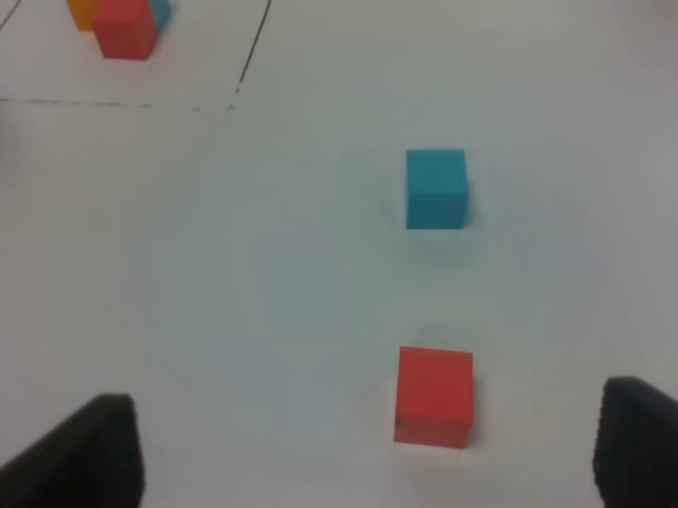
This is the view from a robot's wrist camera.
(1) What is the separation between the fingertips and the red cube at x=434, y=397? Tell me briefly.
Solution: The red cube at x=434, y=397 is located 8.7 inches from the end effector's fingertips.
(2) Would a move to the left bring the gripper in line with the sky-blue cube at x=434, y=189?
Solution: No
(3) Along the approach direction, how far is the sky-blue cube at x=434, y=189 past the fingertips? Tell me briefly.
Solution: To be level with the sky-blue cube at x=434, y=189, the gripper must still advance 12.1 inches.
